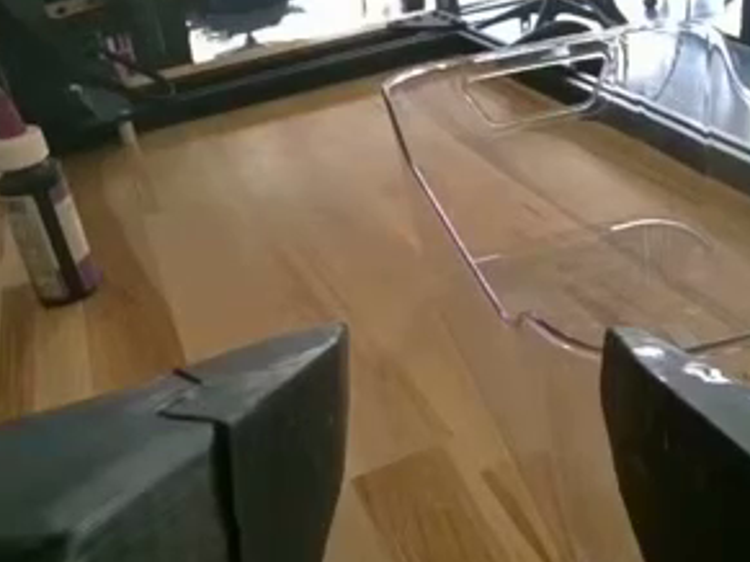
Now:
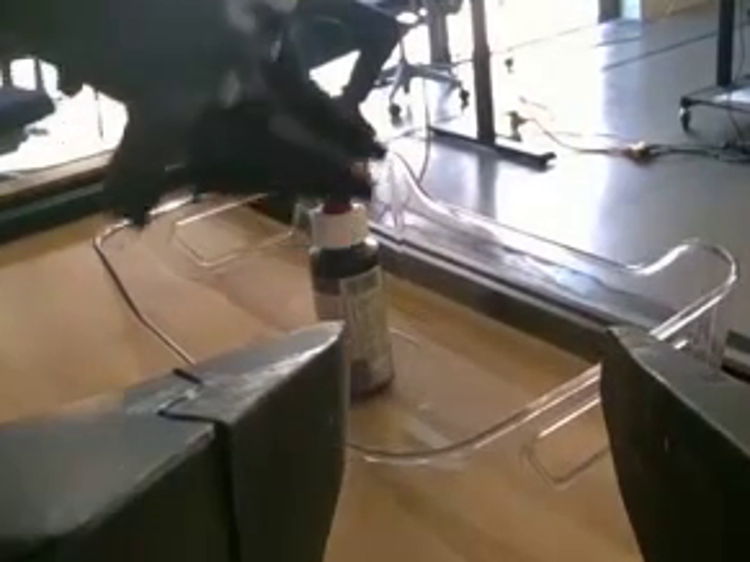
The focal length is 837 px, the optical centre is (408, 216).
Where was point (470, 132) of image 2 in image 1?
[732, 30]
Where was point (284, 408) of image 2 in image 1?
on the gripper
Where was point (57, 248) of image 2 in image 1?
[337, 104]
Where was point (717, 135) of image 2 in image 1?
out of view
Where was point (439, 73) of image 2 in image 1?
out of view
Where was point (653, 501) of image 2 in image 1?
on the gripper
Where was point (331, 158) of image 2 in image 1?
moved
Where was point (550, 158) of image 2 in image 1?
out of view
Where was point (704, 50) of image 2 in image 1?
out of view
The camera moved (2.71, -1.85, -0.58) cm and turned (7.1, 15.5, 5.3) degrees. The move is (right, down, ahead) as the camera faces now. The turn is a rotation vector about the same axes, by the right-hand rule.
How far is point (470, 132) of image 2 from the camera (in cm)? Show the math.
In image 1: (732, 30)
Lens distortion: small
Without the rotation = (732, 30) rotated by (-7.1, -15.5, -5.3) degrees = (475, 128)
Disparity in x = 475 − 470 = 5 px, too small to triangulate
Depth ≈ 370.4 cm
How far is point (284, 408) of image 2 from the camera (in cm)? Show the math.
In image 1: it moves with the camera, so can't triangulate
Depth ≈ 7.9 cm
